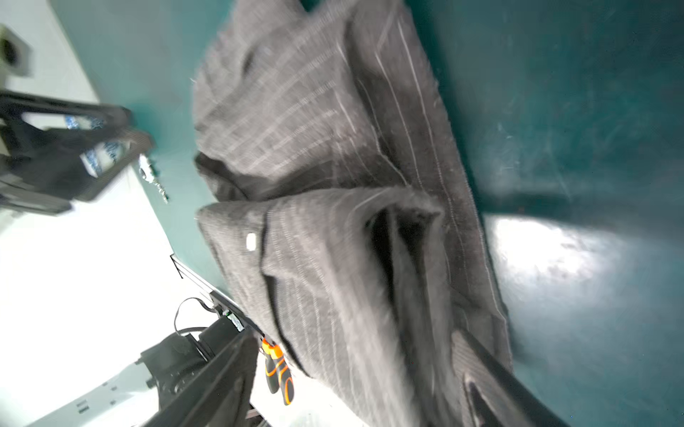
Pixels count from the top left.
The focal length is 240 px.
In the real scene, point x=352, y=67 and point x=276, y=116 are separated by 5.8 cm, point to point.
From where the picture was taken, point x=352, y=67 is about 11.0 cm away.
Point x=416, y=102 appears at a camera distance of 10.9 cm.
